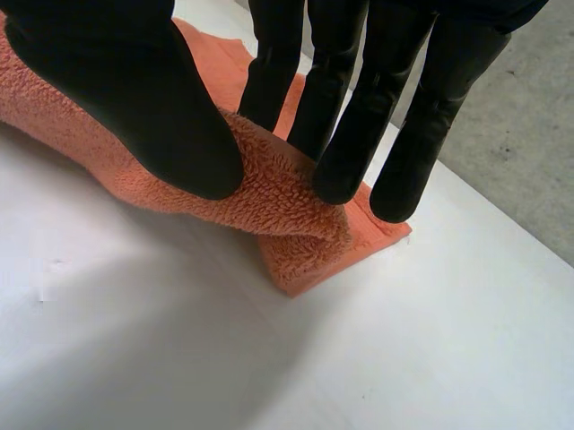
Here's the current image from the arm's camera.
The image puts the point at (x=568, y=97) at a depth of 501 mm.
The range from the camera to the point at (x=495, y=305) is 391 mm.
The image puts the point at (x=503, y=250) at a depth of 477 mm.
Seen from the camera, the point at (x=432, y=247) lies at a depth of 404 mm.
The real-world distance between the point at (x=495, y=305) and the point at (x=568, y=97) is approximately 336 mm.
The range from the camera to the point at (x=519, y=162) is 551 mm.
